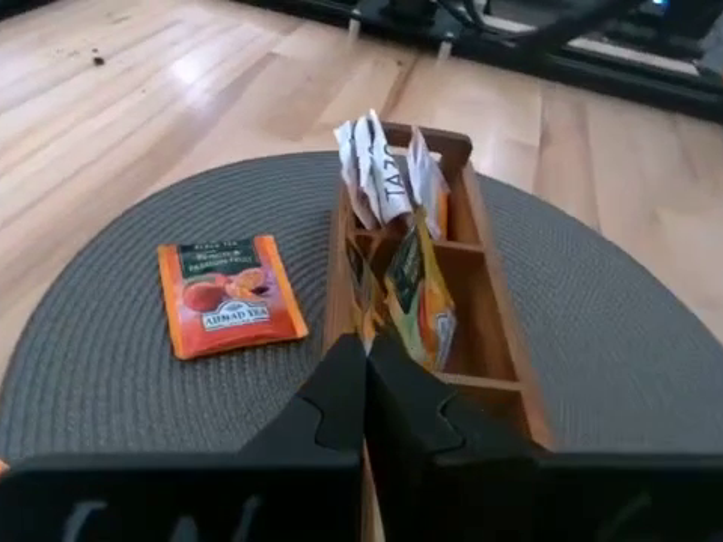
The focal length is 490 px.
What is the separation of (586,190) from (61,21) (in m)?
0.521

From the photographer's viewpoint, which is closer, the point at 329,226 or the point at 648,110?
the point at 329,226

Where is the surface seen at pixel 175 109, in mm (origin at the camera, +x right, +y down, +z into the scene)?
(-151, -132, 385)

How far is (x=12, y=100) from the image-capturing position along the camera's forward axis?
1.163 ft

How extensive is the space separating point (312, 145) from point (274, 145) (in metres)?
0.030

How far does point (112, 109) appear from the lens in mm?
369

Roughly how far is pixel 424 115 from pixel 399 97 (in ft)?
0.118

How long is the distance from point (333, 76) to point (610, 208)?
0.275 meters

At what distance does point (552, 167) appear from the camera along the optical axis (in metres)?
0.420

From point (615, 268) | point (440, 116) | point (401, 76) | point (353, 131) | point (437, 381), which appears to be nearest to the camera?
point (437, 381)

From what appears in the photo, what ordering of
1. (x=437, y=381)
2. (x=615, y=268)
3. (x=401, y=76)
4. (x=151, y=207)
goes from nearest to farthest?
(x=437, y=381) → (x=151, y=207) → (x=615, y=268) → (x=401, y=76)

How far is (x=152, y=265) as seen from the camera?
0.847 feet

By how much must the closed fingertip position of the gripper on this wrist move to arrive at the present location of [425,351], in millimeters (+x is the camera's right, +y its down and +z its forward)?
(25, 13, 91)

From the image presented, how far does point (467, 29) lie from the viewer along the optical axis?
0.564 meters

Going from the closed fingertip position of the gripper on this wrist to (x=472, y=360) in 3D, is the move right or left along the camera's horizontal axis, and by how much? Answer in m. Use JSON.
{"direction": "right", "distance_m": 0.051}

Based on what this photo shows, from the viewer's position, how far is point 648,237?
0.369 meters

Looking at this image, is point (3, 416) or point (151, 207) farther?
point (151, 207)

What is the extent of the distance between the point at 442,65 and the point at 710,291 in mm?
344

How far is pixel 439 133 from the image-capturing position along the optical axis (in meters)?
0.281

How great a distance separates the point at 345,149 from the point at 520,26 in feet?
1.687

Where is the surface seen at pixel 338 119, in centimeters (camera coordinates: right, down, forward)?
(-2.1, -12.9, 41.7)

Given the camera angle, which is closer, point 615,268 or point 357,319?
point 357,319

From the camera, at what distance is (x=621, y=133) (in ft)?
1.617

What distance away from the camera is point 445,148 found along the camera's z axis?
28.3 cm

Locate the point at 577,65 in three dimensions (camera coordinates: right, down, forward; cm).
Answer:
(23.6, -22.6, 55.7)

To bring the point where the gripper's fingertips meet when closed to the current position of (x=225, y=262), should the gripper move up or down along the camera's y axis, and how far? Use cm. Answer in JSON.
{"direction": "up", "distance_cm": 2.5}

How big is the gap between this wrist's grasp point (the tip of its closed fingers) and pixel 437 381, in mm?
30
